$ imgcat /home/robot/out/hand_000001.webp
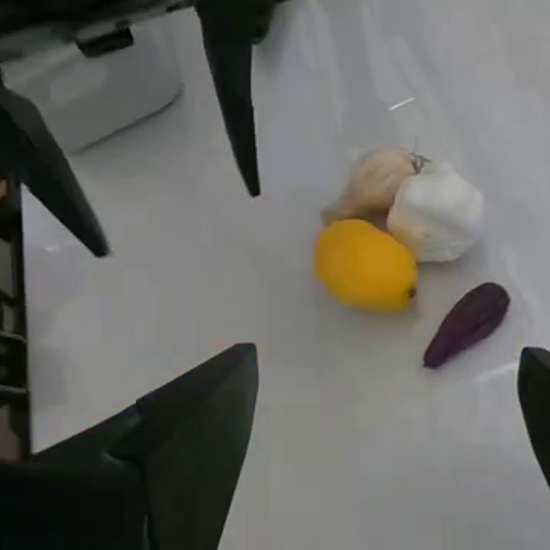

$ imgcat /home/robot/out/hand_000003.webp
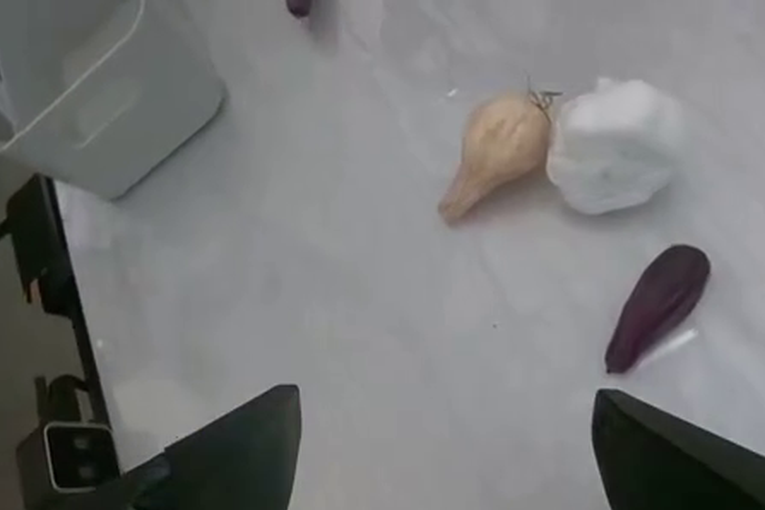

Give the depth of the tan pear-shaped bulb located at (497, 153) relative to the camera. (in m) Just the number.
0.256
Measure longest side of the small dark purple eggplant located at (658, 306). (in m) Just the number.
0.056
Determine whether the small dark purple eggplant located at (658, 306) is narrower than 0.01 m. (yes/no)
No.
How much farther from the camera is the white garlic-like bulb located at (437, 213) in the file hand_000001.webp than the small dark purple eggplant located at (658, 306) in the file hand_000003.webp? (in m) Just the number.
0.048
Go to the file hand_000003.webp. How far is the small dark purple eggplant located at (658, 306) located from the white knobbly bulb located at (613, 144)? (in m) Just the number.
0.068
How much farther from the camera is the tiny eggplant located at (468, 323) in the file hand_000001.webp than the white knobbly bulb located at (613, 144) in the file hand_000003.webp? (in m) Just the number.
0.051
